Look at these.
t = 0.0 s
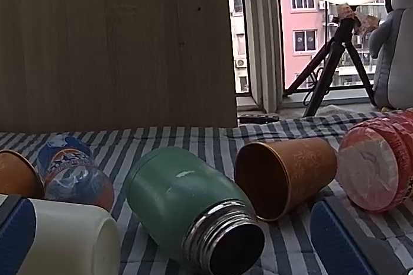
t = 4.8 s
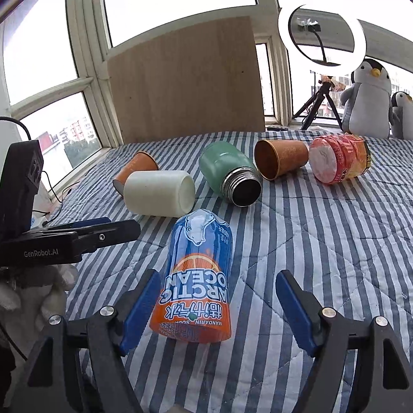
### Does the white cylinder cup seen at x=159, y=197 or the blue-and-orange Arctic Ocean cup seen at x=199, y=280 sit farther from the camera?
The white cylinder cup.

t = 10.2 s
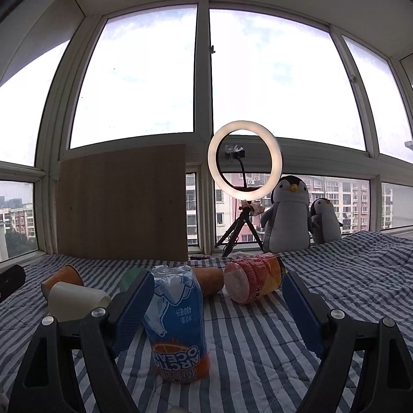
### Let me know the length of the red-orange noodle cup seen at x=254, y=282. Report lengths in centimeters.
12.0 centimeters.

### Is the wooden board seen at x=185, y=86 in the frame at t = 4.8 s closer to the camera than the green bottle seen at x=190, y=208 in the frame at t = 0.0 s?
Nope.

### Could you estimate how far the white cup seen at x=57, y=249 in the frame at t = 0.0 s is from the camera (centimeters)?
21.0 centimeters.

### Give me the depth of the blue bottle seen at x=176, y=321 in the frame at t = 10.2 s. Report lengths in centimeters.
15.1 centimeters.

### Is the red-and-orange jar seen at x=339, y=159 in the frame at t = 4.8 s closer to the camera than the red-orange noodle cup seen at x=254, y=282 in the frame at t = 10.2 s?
Yep.

